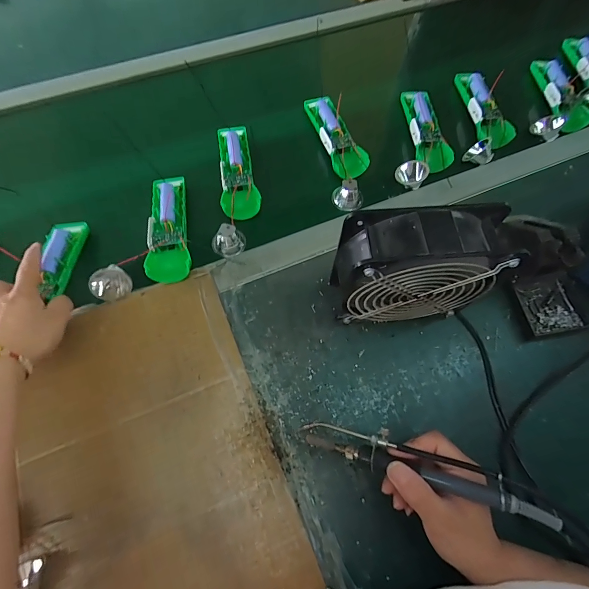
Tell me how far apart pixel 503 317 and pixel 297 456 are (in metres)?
0.279

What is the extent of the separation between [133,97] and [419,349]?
60.1 cm

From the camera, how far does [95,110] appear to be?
58.5 centimetres

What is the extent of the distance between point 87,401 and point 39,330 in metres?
0.087

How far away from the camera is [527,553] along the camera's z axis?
10.80 inches

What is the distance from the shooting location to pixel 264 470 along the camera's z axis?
33.0cm

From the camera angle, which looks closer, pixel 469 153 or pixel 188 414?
pixel 188 414

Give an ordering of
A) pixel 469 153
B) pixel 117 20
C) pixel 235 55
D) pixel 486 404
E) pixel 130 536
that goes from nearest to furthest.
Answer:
pixel 130 536
pixel 486 404
pixel 469 153
pixel 235 55
pixel 117 20

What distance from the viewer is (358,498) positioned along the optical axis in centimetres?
32.6

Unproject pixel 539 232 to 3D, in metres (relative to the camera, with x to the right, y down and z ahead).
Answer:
(0.259, -0.066, 0.356)

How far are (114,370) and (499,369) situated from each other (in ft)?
1.362

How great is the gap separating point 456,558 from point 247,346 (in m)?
0.259

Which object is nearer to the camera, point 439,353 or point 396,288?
point 396,288

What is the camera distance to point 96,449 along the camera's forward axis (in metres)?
0.332

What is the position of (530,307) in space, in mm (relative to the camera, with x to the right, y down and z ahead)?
(273, 15, 390)

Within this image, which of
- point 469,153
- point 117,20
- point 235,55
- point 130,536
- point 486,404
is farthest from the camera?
point 117,20

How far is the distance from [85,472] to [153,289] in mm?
192

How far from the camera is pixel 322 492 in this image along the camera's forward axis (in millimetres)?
328

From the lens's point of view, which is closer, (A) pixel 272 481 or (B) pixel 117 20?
(A) pixel 272 481

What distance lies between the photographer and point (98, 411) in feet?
1.132

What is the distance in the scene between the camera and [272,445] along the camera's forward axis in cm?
34.0

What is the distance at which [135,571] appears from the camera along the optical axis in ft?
0.953

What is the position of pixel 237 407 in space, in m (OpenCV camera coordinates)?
(-0.059, 0.117, 0.352)
